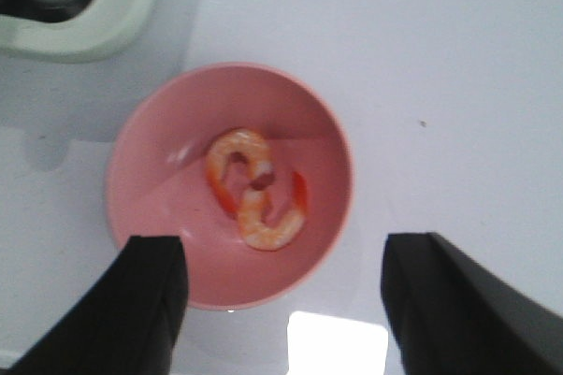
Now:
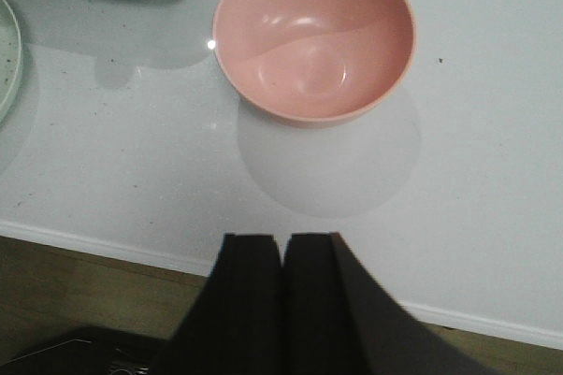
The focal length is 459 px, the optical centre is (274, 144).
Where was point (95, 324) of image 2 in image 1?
hidden
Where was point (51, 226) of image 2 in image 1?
out of view
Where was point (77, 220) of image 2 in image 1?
[20, 332]
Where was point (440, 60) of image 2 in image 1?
[423, 123]
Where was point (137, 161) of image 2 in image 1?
[82, 259]
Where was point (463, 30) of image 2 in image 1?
[447, 86]
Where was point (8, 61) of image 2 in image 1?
out of view
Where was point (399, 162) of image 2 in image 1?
[373, 250]
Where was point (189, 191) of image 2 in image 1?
hidden
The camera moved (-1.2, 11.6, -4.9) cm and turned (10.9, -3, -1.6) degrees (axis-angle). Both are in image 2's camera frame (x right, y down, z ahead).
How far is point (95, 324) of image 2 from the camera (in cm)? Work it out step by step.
In image 1: hidden, so can't triangulate
Estimated depth: about 103.3 cm
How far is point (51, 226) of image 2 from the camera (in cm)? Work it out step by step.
In image 1: out of view, so can't triangulate
Estimated depth: about 32.2 cm
